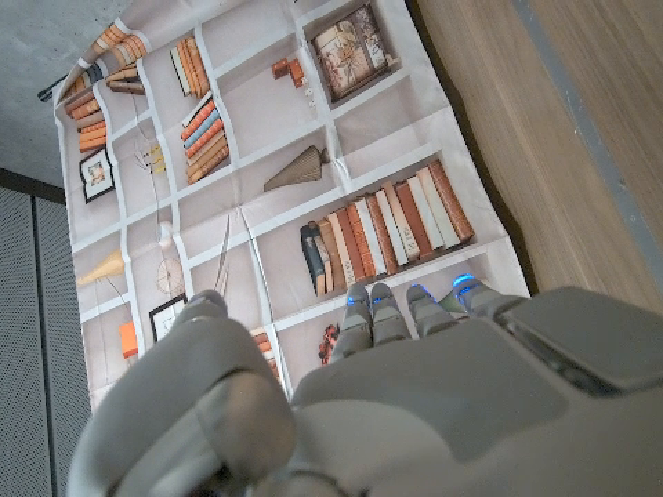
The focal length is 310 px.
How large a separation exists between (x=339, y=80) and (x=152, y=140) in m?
0.434

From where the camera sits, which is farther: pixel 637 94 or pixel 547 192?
pixel 547 192

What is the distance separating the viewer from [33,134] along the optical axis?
3.654 feet

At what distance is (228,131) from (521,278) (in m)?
0.581

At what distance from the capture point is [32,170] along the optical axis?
4.133ft

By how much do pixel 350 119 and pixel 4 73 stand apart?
1.131m

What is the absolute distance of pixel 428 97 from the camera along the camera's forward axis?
523 millimetres

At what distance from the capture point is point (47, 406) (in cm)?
104.8

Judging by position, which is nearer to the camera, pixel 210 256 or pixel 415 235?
pixel 415 235

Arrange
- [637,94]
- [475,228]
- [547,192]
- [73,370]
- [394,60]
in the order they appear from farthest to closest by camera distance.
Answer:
[73,370]
[394,60]
[475,228]
[547,192]
[637,94]

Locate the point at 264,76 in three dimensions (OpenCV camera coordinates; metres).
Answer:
(-0.138, -0.319, 0.629)

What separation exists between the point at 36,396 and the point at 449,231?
147.4 cm

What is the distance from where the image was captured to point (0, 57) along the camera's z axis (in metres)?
0.866

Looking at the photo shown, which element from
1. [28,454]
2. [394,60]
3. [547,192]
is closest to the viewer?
[547,192]

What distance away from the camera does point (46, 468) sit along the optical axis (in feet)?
3.225

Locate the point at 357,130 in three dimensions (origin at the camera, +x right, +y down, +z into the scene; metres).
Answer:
(0.043, -0.192, 0.559)

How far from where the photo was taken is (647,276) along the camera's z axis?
248mm

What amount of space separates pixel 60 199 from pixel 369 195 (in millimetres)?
1596

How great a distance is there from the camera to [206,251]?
592 mm

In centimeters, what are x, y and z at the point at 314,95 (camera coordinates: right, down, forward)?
(-3.6, -27.0, 60.4)

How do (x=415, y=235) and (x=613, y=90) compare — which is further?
(x=415, y=235)

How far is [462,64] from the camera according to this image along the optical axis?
0.467 metres

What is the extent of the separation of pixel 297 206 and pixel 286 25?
1.118ft
